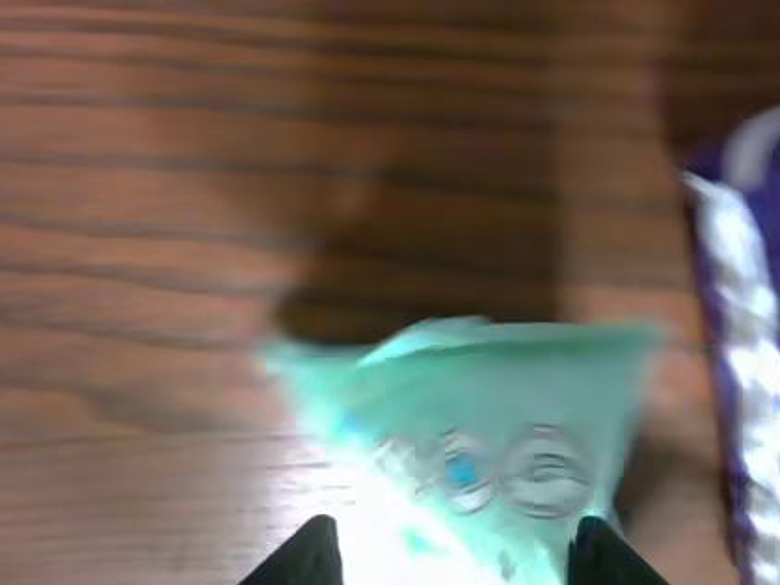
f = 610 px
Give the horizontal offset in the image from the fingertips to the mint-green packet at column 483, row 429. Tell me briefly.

Maybe 0.009m right.

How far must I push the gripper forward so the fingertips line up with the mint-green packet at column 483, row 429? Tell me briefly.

I'd say 0.044m.

